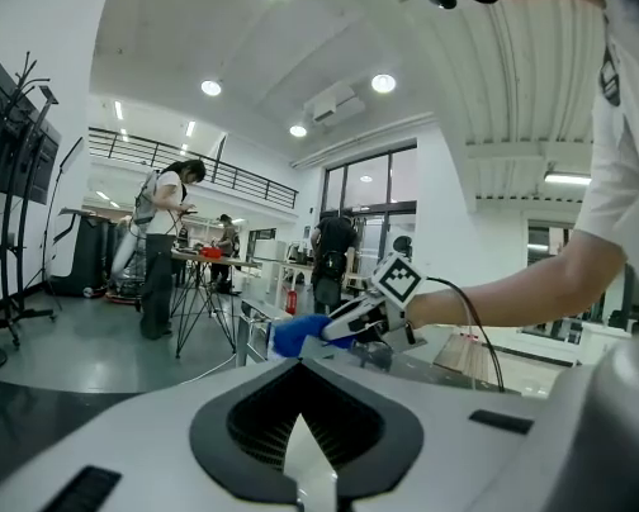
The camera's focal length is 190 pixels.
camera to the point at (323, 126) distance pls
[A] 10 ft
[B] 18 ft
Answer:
B
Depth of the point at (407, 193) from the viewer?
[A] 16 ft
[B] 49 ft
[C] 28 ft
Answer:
A
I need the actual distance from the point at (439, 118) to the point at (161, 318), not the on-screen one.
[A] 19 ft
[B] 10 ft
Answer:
B
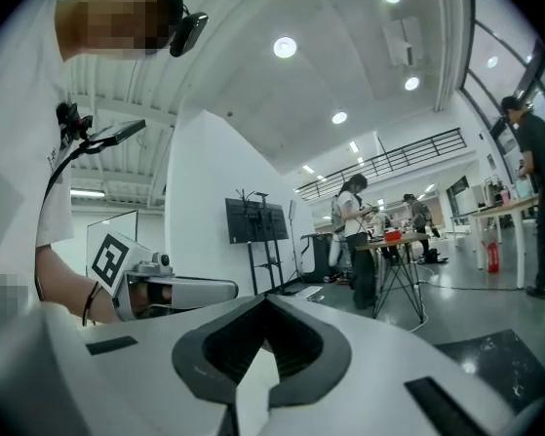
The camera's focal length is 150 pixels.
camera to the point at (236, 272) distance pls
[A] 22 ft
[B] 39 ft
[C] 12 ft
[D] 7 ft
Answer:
D
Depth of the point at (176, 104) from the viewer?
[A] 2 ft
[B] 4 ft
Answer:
B
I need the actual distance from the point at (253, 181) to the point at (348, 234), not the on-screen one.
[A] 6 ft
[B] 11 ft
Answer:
A
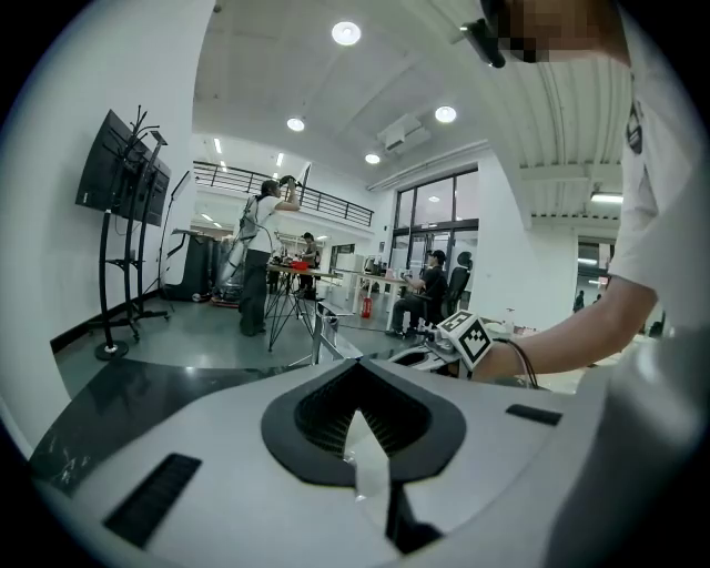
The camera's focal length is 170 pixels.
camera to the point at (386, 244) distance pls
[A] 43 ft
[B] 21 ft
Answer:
B
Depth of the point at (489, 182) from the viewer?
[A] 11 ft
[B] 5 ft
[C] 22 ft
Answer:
A
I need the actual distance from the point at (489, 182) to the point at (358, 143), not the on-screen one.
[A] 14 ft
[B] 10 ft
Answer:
A
